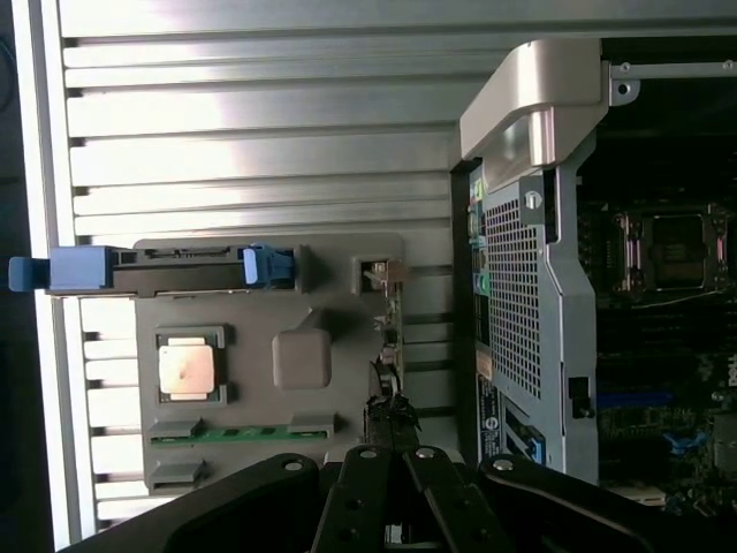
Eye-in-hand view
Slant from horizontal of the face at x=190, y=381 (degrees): 4°
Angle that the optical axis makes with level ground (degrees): 89°
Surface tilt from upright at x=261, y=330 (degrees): 88°
